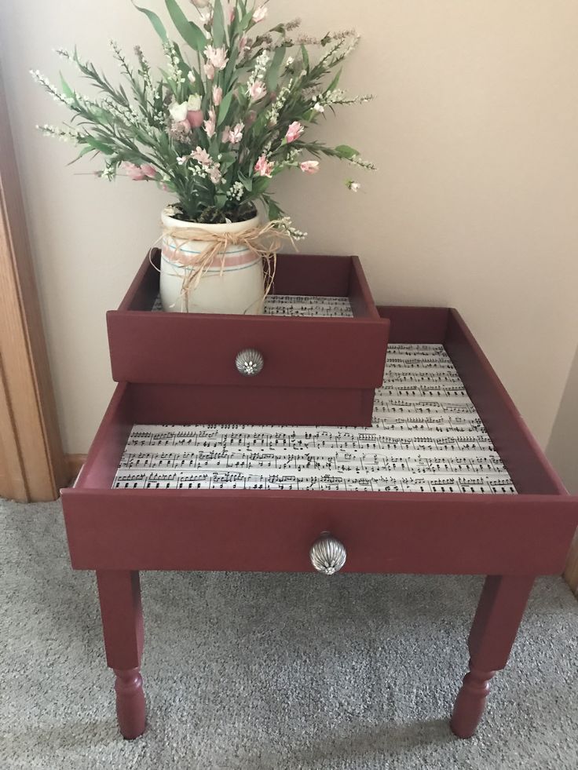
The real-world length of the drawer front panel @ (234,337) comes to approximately 338 mm.
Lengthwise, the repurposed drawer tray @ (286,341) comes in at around 343 mm.
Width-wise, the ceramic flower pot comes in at 139 mm.
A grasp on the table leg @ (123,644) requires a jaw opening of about 46 mm.
